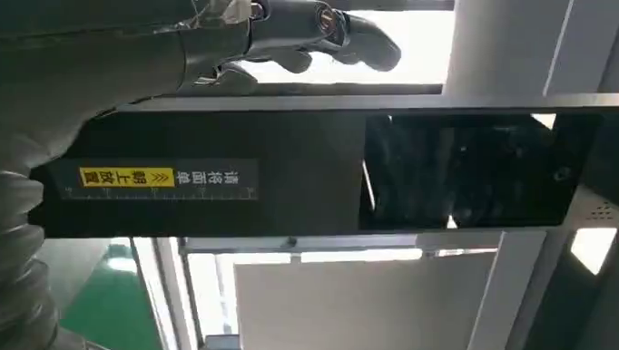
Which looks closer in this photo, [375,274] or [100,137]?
[100,137]

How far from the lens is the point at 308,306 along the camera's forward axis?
2.357 metres

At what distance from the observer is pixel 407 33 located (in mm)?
2331

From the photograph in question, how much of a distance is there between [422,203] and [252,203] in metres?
0.183

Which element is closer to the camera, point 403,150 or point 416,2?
point 403,150

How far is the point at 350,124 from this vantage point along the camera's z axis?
0.381 metres

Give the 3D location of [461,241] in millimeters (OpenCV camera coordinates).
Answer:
(926, 405, 2383)

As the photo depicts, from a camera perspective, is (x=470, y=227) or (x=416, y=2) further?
(x=416, y=2)

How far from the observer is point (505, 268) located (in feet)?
7.431

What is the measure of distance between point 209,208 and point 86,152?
0.133 metres

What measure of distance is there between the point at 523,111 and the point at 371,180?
16.0cm

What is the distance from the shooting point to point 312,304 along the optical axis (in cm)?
235.4

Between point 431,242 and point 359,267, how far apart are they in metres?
0.480

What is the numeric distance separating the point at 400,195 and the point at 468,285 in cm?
224.8

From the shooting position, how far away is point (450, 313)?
96.03 inches

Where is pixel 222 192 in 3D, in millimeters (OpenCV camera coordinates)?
(-92, 18, 411)

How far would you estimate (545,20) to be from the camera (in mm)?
1821

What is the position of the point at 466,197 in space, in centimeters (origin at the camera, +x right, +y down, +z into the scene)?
(16.9, 2.4, 41.9)

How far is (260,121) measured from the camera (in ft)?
1.235

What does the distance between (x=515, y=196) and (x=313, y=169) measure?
21.9cm

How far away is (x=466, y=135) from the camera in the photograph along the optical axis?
386 millimetres
